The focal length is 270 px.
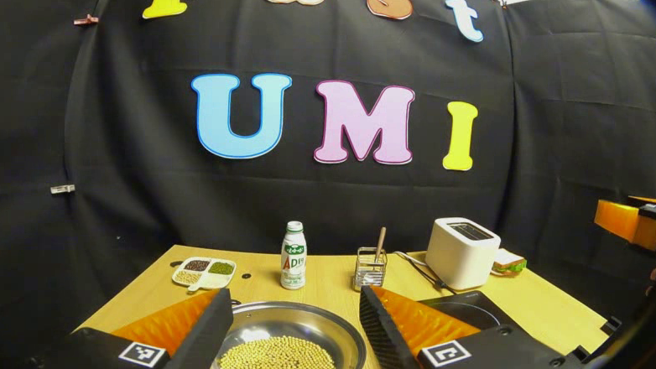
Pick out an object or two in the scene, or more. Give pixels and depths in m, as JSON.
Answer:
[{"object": "bottle", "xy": [293, 255], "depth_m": 0.632}]

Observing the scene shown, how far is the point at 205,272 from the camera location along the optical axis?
0.65 metres

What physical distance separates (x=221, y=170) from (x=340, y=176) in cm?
39.7

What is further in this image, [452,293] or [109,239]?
[109,239]

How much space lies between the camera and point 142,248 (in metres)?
0.76

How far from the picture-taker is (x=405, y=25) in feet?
2.92

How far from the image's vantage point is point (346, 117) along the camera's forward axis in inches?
34.88

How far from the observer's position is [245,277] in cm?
69.2

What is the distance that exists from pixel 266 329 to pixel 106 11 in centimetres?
132.6

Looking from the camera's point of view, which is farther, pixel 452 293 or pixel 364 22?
pixel 364 22

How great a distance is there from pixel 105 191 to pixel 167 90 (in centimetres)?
45.0

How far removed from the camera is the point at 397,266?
0.81 meters

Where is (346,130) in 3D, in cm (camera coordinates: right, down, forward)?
(6.7, -20.7, 89.3)

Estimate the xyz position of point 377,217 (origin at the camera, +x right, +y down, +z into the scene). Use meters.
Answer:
(0.178, 0.136, 0.951)

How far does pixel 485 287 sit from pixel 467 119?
75.4cm

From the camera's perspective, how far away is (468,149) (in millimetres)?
1011

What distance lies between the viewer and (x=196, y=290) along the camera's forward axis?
564 millimetres

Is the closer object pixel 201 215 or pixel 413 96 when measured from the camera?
pixel 201 215
